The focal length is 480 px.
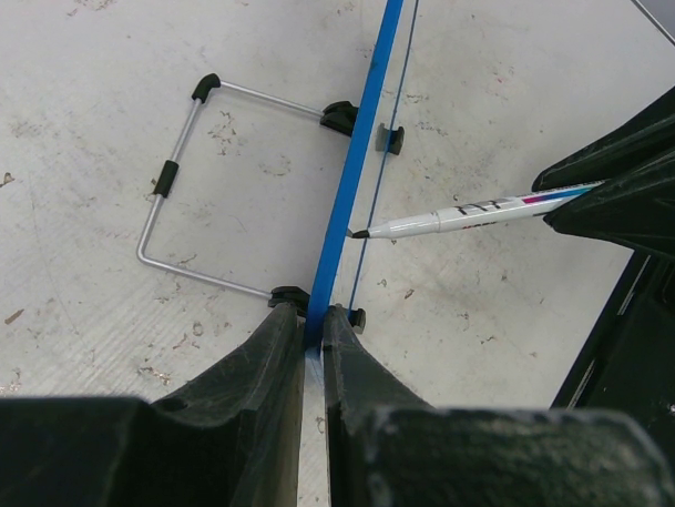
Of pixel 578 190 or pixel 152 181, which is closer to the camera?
pixel 578 190

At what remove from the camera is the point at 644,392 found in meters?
0.436

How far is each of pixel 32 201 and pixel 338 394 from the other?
315mm

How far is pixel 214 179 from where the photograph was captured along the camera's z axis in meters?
0.360

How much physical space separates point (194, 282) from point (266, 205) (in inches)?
3.16

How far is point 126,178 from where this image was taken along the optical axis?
13.33 inches

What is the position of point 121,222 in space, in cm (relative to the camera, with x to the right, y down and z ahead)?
(-15.0, -2.1, 32.9)

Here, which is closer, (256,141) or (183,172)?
(183,172)

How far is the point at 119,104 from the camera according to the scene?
13.83 inches

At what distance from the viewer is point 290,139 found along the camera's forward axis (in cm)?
39.0

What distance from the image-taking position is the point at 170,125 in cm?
36.0

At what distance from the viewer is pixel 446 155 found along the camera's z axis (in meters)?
0.437

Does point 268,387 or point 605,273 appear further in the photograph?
point 605,273

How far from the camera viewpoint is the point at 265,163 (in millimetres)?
377

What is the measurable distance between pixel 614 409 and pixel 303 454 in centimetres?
46.5

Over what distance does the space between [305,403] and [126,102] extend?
0.317 metres

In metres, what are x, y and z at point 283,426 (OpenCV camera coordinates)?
(-0.009, 0.030, 0.083)
